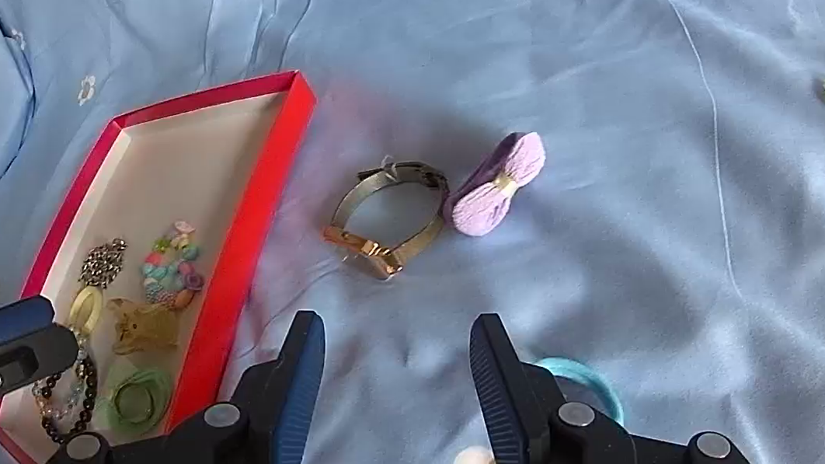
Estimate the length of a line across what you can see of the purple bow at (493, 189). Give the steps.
Real size: about 4.9 cm
Endpoints: (457, 228), (540, 139)
Apparent size = sqrt((540 - 457)^2 + (228 - 139)^2) = 122 px
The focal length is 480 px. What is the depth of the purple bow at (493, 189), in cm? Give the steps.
Depth = focal length * real size / apparent size = 480 * 4.9 / 122 = 19.3 cm
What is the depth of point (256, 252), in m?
0.247
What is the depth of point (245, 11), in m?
0.441
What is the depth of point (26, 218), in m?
0.454
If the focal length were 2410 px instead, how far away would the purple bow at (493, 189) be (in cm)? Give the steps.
Depth = focal length * real size / apparent size = 2410 * 4.9 / 122 = 96.8 cm
